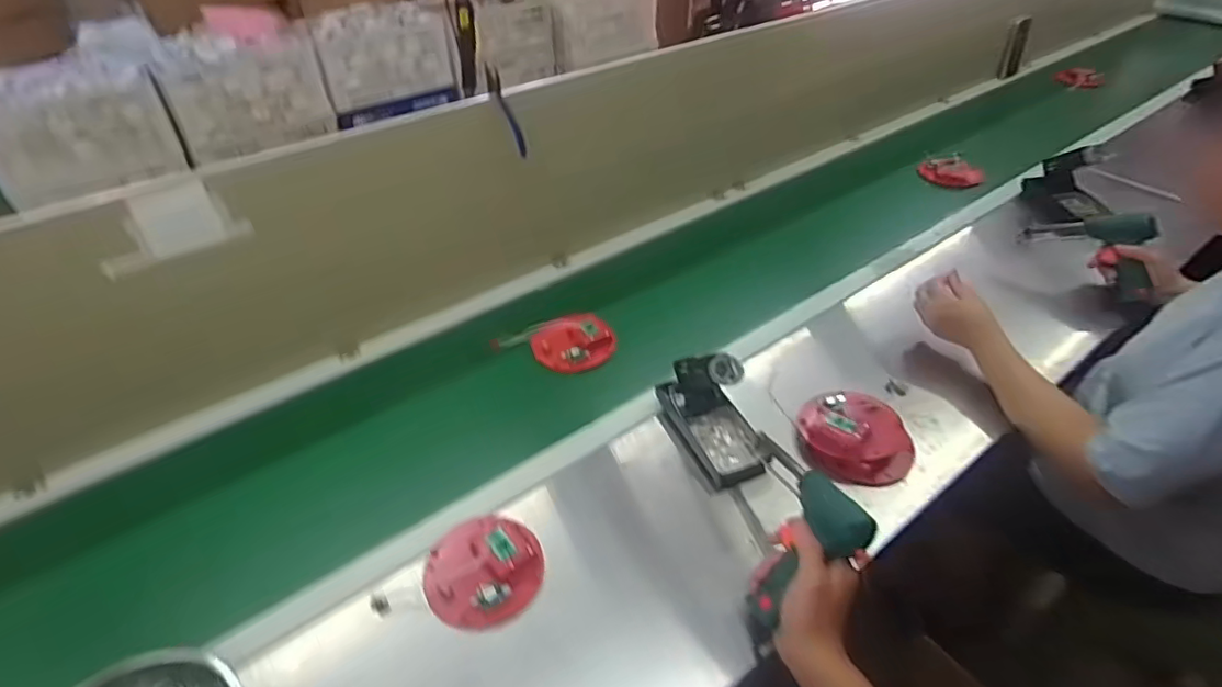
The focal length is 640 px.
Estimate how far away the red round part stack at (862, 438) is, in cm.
77.9
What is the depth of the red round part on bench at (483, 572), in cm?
65.5
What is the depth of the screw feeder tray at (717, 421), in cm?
75.7
